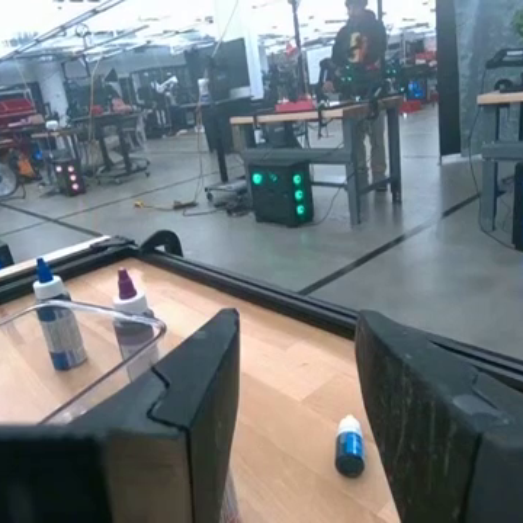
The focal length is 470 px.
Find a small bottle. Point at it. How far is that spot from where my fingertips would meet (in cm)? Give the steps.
Where the fingertips would meet: pixel (295, 338), depth ~ 10.9 cm
Small bottle: pixel (349, 440), depth ~ 31.2 cm
Ahead = object depth - fingertip depth = 31.2 - 10.9 = 20.3 cm
Right of the fingertips ~ 5.6 cm
Down from the fingertips ~ 10.3 cm
Straight-line distance = sqrt(ahead**2 + right**2 + down**2) = sqrt(20.3**2 + 5.6**2 + 10.3**2) = 23.4 cm
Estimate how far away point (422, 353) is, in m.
0.080
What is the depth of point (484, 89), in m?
3.079
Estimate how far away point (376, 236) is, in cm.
310.0
